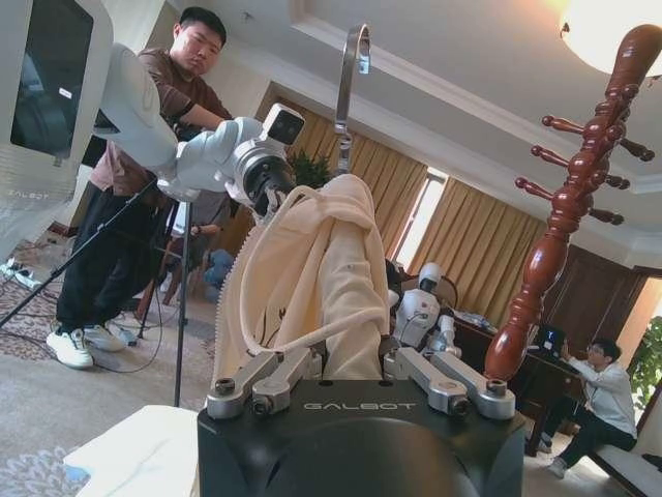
Prompt: Seen from the camera, which is farther off, point (82, 259) or point (310, 124)?
A. point (82, 259) B. point (310, 124)
Response: B. point (310, 124)

Prompt: Please give distance of point (82, 259) from point (603, 334).
A. 8.63 metres B. 3.12 metres C. 5.19 metres
Response: C. 5.19 metres

Prompt: What's the spatial distance between point (497, 280) and point (454, 221)?
A. 0.70 metres B. 1.00 metres
Response: B. 1.00 metres

Prompt: What's the range from the camera to point (497, 280)?
A. 5.51 metres B. 10.91 metres
Response: A. 5.51 metres

Prompt: Give the depth of point (603, 334) relative to the camera.
A. 17.77 metres B. 9.04 metres C. 4.59 metres
Response: C. 4.59 metres

Prompt: Report the depth value at point (144, 379).
A. 1.36 metres B. 1.99 metres
Response: B. 1.99 metres

Prompt: camera to point (454, 221) distance pls
A. 3.21 metres B. 5.48 metres
Response: B. 5.48 metres

